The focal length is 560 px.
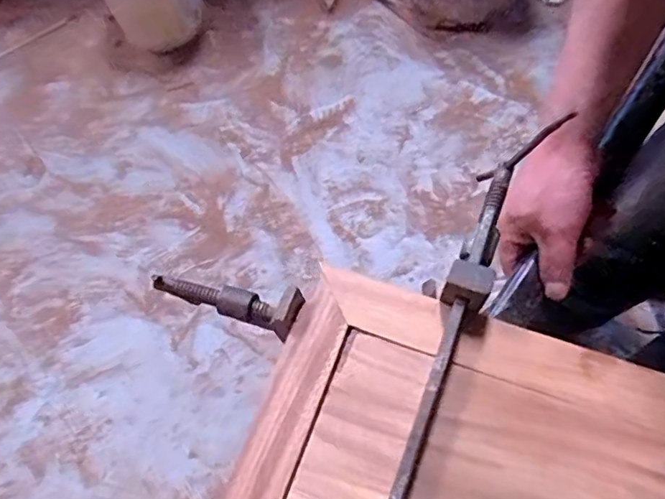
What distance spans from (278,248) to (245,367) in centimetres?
26.7

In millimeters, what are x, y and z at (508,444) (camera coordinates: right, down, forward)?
(103, 115, 322)

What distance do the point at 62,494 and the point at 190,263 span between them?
0.515m

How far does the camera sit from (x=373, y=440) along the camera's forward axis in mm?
325

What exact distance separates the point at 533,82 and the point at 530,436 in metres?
1.142

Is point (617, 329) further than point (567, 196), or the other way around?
point (617, 329)

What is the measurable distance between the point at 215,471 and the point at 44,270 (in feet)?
1.944

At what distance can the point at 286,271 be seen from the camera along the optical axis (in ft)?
3.874

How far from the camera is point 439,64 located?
1.370m

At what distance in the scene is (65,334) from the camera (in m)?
1.151

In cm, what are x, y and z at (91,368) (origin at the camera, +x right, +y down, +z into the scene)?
(-49.6, 24.8, 112.2)

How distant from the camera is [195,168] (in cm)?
131.4

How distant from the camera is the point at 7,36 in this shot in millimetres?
1468

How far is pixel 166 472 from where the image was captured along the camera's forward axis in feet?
3.357

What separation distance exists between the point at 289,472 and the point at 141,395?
2.851 feet

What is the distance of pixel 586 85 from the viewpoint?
408 mm

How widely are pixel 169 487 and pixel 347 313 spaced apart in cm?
83.1

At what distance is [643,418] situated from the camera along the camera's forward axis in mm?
319

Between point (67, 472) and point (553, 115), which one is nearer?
point (553, 115)

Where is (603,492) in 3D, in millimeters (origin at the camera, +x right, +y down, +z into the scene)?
(150, 135, 305)

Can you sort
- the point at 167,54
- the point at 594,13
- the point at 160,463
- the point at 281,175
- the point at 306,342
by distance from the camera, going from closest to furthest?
1. the point at 306,342
2. the point at 594,13
3. the point at 160,463
4. the point at 281,175
5. the point at 167,54

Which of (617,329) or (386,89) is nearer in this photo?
(617,329)

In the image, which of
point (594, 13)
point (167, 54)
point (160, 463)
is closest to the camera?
point (594, 13)
